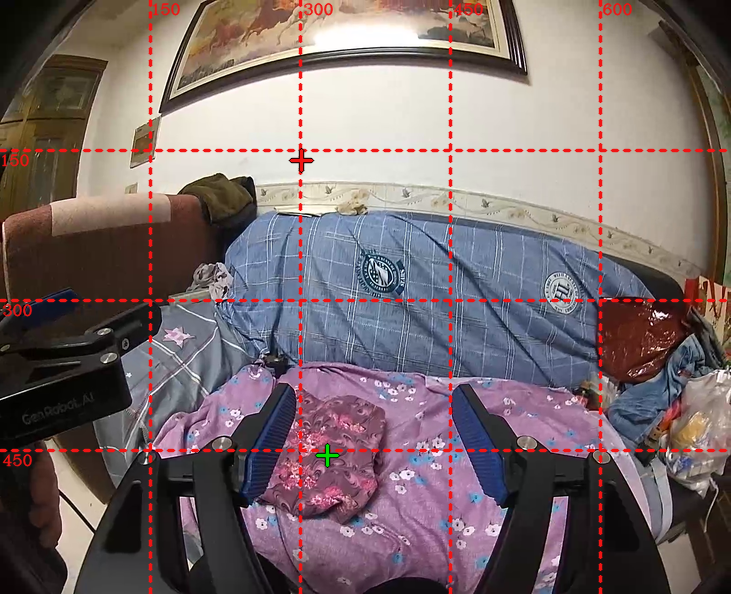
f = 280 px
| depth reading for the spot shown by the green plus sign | 39.2 centimetres. |
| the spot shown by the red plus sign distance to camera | 98.8 centimetres. |
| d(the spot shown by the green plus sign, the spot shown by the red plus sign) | 104.6 centimetres. |
